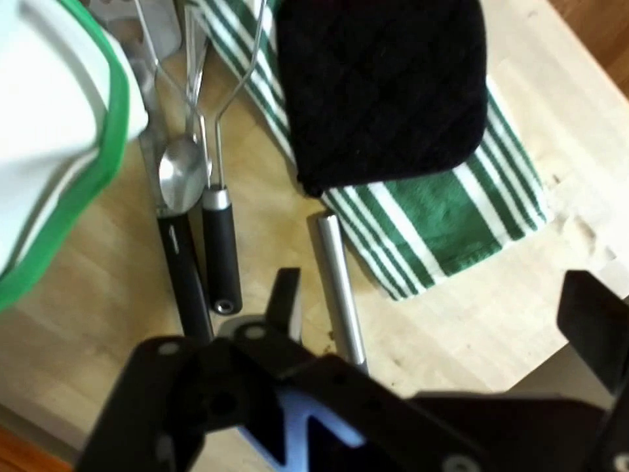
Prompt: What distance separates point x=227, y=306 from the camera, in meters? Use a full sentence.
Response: Looking through the camera, point x=227, y=306 is about 0.470 meters away.

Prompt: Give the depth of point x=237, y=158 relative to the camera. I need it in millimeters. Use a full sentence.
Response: Looking through the camera, point x=237, y=158 is about 430 millimeters away.

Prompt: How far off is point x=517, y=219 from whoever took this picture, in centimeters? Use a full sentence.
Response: The distance from the camera to point x=517, y=219 is 40.1 centimeters.

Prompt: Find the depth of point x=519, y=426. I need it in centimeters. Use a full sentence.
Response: Seen from the camera, point x=519, y=426 lies at a depth of 8.6 centimeters.

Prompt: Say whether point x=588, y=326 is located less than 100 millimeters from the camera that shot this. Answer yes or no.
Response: no

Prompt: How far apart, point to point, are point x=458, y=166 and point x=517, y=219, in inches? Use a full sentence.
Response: From point x=458, y=166 to point x=517, y=219 it is 2.7 inches.

